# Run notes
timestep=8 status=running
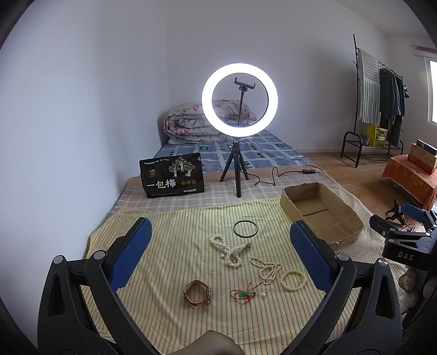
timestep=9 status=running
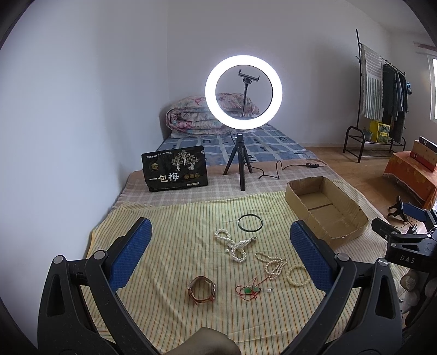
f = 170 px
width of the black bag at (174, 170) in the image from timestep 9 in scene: 148 mm.
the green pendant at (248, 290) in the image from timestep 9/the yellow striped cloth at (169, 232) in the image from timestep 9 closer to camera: The green pendant.
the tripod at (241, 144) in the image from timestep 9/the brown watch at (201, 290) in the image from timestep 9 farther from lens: The tripod.
